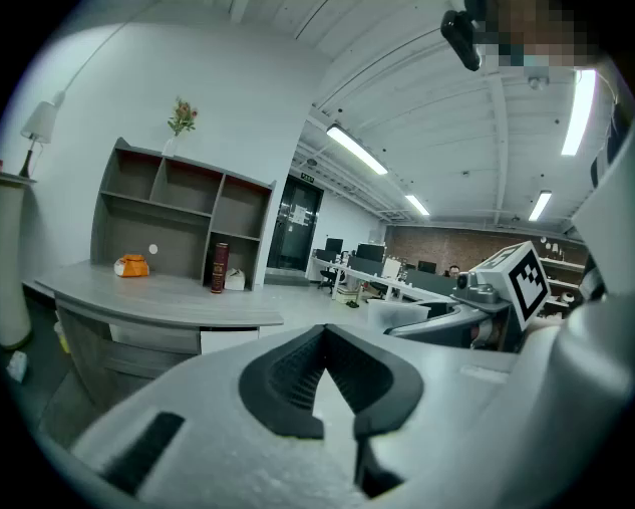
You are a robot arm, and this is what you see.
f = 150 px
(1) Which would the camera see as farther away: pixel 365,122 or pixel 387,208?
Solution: pixel 387,208
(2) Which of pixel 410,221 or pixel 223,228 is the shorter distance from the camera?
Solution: pixel 223,228
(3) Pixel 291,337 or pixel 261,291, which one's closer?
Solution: pixel 291,337
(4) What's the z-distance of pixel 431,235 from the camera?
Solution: 4.29 m
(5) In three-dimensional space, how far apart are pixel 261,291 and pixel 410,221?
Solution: 5.62 m
